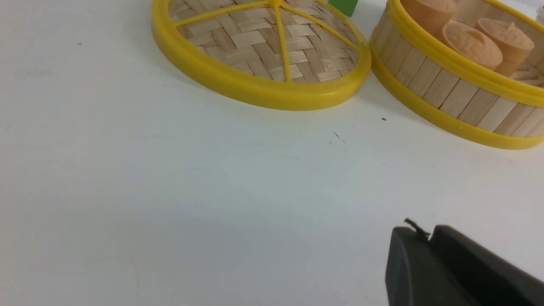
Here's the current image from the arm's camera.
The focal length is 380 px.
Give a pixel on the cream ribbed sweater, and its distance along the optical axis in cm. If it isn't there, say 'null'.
null

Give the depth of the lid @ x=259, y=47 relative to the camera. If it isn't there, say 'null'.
Approx. 34.3 cm.

